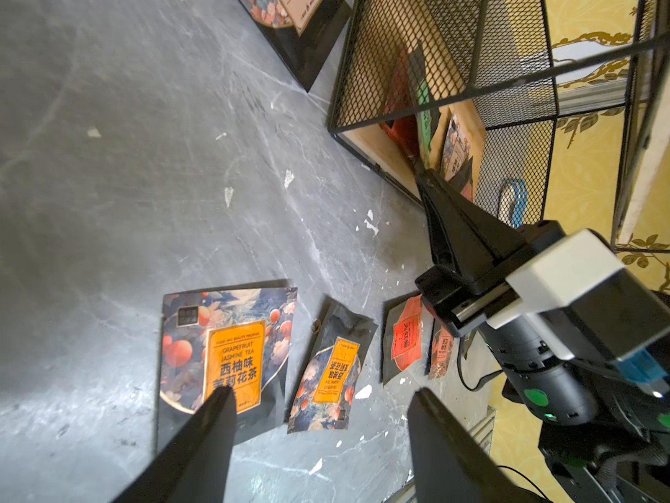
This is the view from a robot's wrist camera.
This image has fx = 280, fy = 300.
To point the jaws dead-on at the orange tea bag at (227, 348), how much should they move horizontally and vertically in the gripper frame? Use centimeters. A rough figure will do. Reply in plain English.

The sideways and vertical offset from the gripper's axis to the orange tea bag at (227, 348) is 5 cm to the left and 3 cm down.

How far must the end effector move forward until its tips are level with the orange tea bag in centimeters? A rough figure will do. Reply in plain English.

The orange tea bag is 5 cm ahead.

